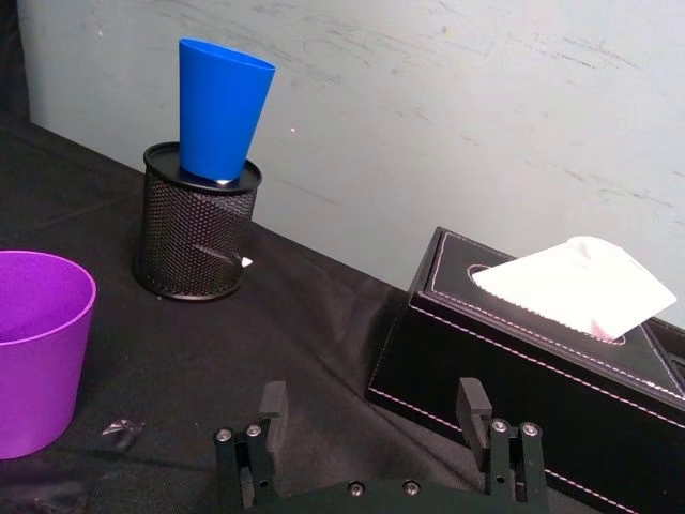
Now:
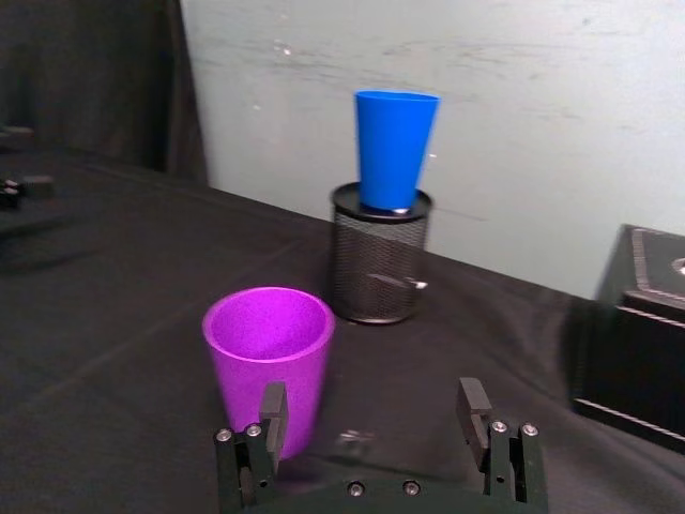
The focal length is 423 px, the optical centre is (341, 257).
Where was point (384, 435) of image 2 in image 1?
[163, 425]
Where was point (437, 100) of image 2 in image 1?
[274, 69]
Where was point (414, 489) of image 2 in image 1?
on the gripper
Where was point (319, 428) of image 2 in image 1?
[84, 419]
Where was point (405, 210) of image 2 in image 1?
[229, 182]
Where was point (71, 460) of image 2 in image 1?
out of view
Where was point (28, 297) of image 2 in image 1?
out of view
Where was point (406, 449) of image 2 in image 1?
[184, 440]
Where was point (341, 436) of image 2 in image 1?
[112, 426]
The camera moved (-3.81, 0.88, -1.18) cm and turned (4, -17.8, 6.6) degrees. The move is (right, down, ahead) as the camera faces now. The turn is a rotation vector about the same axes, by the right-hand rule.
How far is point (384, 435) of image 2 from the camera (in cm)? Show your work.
Match in image 1: (163, 425)
Lens distortion: small
Without the rotation = (163, 425) rotated by (-4, 17.8, -6.6) degrees = (321, 459)
Shift in x = 321 - 384 = -63 px
Pixels from centre = 321 - 341 = -20 px
Depth = (focal length * move right - pixels from centre * move ahead) / shift = (423 * (-3.81) - (-20) * (-1.18)) / (-63) = (-1611.63 - 23.6) / (-63) = -1635.23 / (-63) = 26.0 cm
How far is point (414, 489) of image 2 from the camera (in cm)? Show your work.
Match in image 1: it moves with the camera, so can't triangulate
Depth: about 10.5 cm
